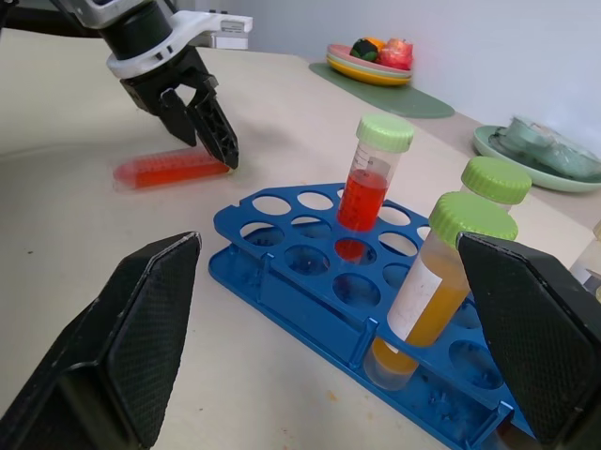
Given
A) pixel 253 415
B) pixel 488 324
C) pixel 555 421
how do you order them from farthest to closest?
pixel 253 415, pixel 488 324, pixel 555 421

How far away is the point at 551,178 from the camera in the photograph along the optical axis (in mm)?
486

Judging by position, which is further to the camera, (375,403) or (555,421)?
(375,403)

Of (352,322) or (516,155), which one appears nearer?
(352,322)

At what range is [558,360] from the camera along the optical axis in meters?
0.064

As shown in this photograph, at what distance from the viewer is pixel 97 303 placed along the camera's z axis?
63mm

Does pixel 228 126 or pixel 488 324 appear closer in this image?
pixel 488 324

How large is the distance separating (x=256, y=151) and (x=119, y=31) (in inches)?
7.63

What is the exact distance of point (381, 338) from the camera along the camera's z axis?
0.192 m

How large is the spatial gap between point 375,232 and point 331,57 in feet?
2.054

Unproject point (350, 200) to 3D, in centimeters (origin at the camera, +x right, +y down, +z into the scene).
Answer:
(3.7, -1.6, 25.2)

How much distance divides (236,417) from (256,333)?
5.4 cm

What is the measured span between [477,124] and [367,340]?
638mm

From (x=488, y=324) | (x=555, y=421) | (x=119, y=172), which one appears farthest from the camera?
(x=119, y=172)

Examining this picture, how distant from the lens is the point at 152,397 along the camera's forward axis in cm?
6.9

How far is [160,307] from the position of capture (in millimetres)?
72

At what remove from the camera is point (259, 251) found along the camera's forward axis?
0.726 ft

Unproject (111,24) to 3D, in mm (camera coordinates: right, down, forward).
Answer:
(-124, -134, 246)

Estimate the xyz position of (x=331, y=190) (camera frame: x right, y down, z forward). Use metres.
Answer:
(0.028, -0.027, 0.299)

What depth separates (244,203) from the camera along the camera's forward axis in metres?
0.261

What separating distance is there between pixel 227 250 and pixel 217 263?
16 millimetres

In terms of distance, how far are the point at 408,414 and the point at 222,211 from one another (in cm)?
16.7

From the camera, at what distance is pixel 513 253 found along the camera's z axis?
0.257 feet
